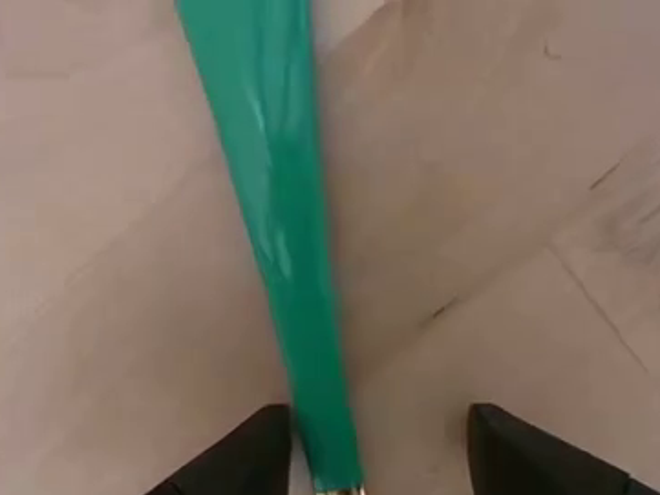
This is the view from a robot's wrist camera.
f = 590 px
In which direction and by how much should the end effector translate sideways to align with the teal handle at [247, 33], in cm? Estimate: 2.3cm left.
